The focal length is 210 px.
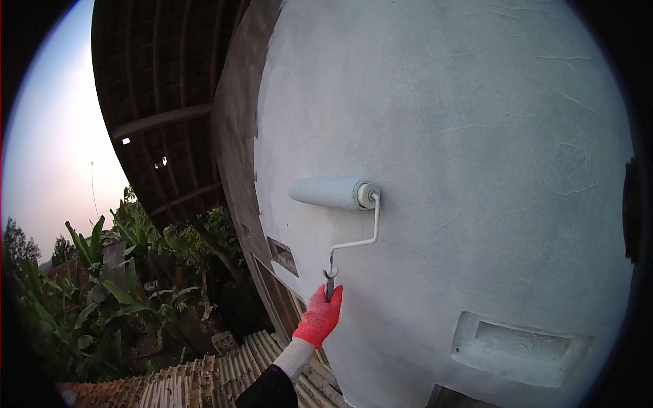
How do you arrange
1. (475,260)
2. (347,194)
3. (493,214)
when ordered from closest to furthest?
(493,214) < (475,260) < (347,194)

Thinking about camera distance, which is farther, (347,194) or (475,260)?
(347,194)

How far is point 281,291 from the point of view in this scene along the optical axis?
159.4 centimetres

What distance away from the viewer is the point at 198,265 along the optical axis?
3.955 meters

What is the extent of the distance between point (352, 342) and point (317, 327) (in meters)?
0.317

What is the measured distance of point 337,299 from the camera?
0.399 meters

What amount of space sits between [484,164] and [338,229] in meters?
0.321

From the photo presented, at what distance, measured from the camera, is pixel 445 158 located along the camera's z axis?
21.1 cm

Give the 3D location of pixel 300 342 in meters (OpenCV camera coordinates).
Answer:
(-0.041, 0.257, 0.345)

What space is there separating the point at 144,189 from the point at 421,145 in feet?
9.048

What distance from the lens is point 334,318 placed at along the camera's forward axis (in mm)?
380

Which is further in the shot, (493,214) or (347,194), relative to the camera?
(347,194)

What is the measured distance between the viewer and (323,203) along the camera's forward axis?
374mm

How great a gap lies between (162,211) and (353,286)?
119.76 inches

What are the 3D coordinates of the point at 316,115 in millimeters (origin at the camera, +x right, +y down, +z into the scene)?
(-9, -193, 394)

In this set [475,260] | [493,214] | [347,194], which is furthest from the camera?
[347,194]

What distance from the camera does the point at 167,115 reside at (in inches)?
57.59

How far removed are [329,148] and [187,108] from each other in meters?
1.909

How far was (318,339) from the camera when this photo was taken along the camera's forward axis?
13.72 inches

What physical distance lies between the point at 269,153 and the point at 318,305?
1.597ft

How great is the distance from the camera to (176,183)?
2.171 meters

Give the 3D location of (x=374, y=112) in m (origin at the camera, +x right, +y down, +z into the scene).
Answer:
(0.078, -0.143, 0.276)
